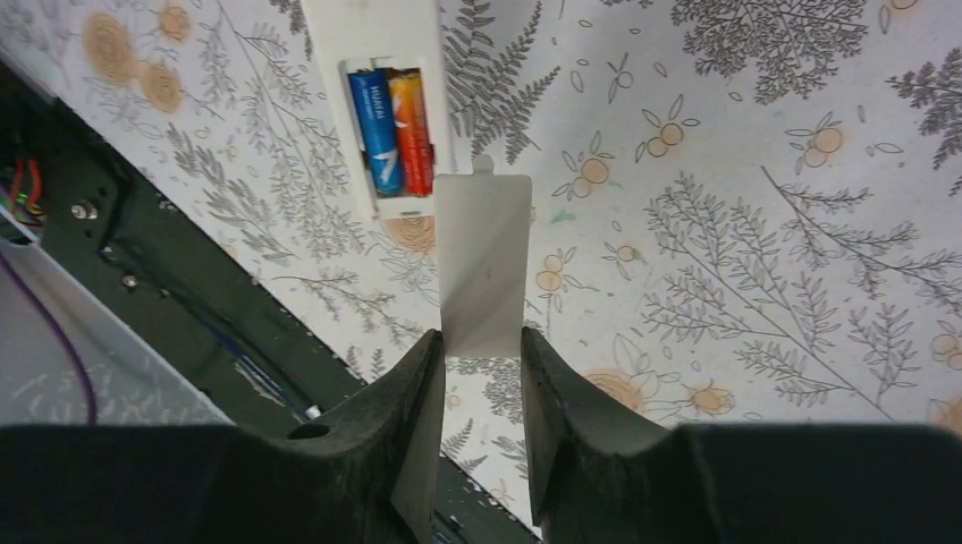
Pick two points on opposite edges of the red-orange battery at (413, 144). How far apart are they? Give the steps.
Actual size ~ 4.1 cm
Endpoints: (403, 71), (421, 194)
Apparent size = sqrt((421 - 403)**2 + (194 - 71)**2) = 124 px
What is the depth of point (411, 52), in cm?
13.6
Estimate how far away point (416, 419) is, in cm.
8.5
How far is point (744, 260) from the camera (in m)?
0.23
